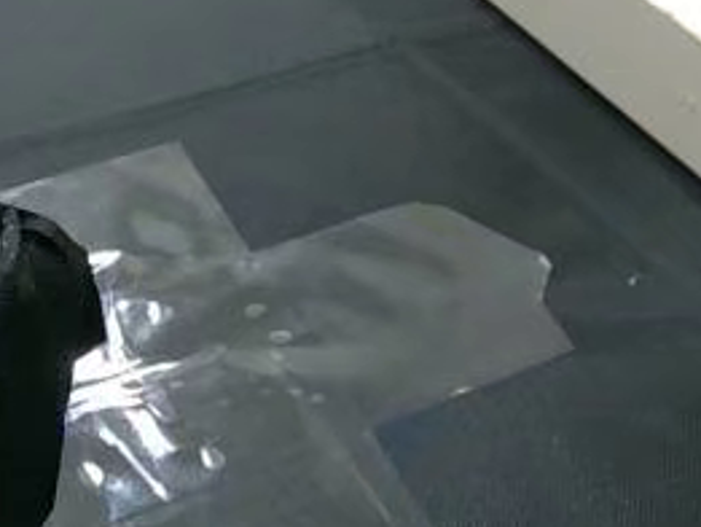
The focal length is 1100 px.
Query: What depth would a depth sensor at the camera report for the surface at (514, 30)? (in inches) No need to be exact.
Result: 13
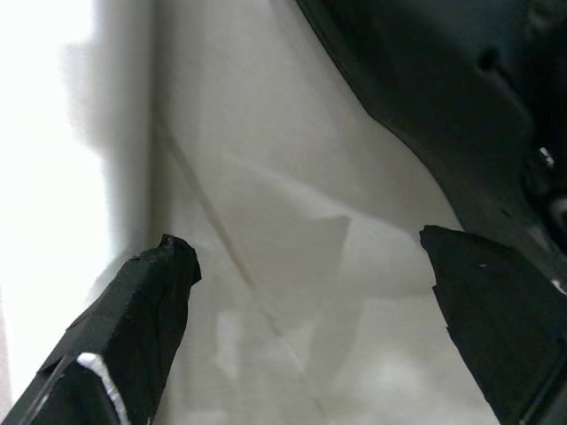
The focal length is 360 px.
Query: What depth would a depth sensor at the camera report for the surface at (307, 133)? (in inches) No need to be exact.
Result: 4
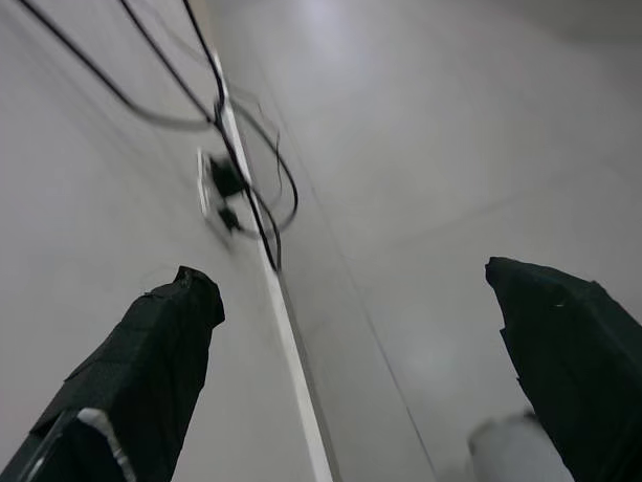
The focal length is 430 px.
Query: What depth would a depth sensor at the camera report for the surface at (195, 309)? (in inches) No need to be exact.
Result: 4
